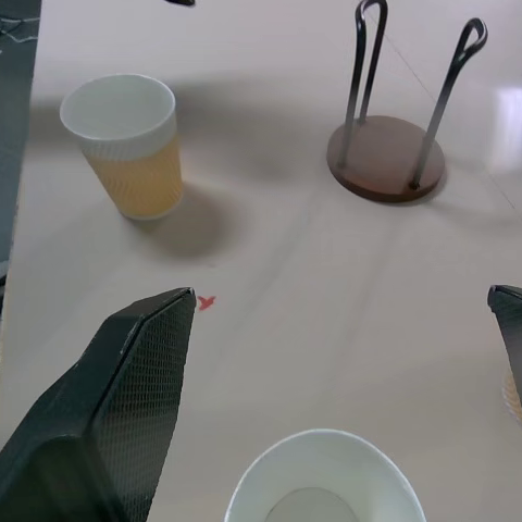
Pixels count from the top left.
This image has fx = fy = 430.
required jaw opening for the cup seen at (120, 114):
6 cm.
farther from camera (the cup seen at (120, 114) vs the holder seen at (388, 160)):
The holder.
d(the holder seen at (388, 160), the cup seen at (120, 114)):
21 cm.
